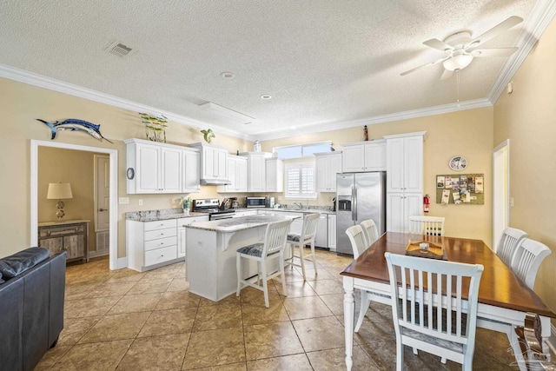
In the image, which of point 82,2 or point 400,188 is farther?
point 400,188

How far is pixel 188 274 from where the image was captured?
3.27m

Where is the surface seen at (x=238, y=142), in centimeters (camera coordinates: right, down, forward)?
(-110, -121, 674)

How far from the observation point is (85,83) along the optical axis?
3.60m

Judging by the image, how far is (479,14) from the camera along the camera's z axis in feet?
7.11

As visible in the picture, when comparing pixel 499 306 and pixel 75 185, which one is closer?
pixel 499 306

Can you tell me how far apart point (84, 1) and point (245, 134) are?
485 cm

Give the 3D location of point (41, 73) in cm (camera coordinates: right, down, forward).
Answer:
(-319, -151, 326)

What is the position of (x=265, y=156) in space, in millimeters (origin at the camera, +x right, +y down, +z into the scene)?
(-347, -789, 6660)

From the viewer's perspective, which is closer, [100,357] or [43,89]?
[100,357]

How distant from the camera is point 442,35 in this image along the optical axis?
247 cm

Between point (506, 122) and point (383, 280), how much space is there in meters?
3.45

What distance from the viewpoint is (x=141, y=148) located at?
4270mm

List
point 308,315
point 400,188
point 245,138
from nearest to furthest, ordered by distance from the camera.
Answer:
point 308,315
point 400,188
point 245,138

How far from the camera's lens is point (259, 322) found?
8.32ft

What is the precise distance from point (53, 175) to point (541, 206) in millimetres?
7334

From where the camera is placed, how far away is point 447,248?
2.52 metres

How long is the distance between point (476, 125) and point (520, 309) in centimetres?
416

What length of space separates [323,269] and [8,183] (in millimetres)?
4651

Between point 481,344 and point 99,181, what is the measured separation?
6617 mm

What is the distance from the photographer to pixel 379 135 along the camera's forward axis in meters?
5.24

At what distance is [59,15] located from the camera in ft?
7.18

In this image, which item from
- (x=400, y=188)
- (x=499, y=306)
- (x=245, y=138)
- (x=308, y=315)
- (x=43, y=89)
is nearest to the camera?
(x=499, y=306)
